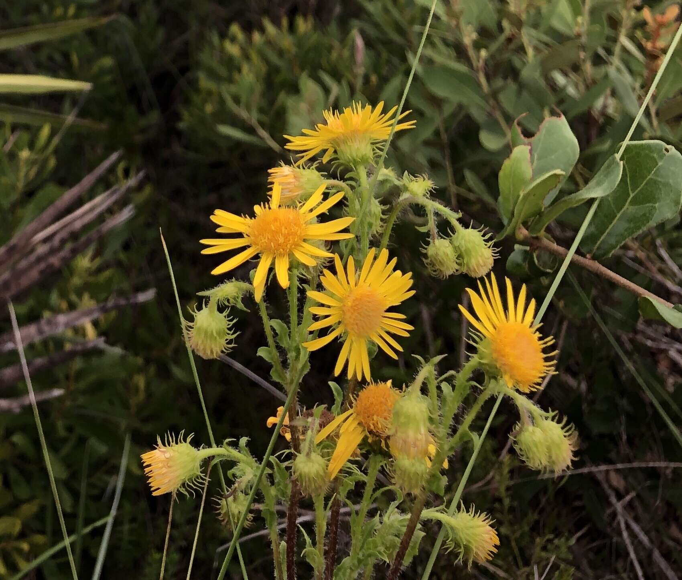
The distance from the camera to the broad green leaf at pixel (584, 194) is 181mm.
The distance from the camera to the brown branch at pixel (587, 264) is 202mm.
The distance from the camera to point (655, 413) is 292mm.
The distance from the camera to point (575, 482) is 297mm.
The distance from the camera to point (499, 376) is 168mm.
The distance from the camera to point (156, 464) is 179mm.
